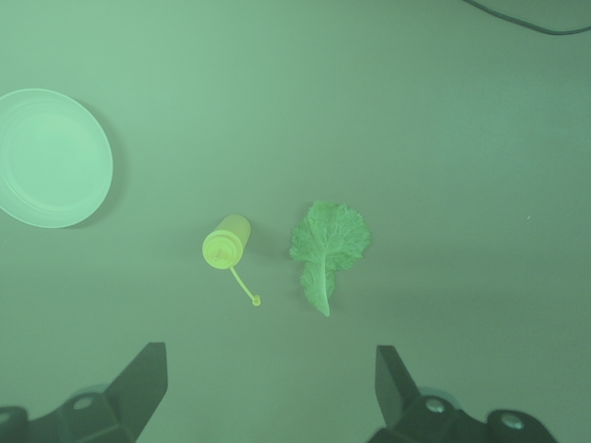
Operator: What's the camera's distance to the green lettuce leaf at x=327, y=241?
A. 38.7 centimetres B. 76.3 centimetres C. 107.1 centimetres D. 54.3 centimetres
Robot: D. 54.3 centimetres
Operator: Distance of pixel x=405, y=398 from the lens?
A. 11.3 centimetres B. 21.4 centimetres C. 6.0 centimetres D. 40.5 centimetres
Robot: A. 11.3 centimetres
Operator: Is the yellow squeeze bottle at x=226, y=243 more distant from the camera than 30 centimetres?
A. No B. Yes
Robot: B. Yes
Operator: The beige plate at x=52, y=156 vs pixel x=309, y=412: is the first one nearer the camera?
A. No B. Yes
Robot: B. Yes
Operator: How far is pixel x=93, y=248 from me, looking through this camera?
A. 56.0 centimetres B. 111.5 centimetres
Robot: A. 56.0 centimetres
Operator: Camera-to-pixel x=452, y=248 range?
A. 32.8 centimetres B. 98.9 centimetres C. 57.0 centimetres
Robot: C. 57.0 centimetres
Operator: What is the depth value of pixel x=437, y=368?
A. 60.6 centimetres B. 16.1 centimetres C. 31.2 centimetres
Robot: A. 60.6 centimetres
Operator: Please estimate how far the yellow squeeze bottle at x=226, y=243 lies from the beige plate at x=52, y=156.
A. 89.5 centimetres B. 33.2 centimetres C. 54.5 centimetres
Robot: B. 33.2 centimetres
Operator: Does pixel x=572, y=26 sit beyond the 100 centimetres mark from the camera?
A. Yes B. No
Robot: B. No
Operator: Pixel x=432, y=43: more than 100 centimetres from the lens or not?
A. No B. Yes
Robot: A. No
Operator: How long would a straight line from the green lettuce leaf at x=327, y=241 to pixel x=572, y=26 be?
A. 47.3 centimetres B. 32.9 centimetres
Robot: A. 47.3 centimetres
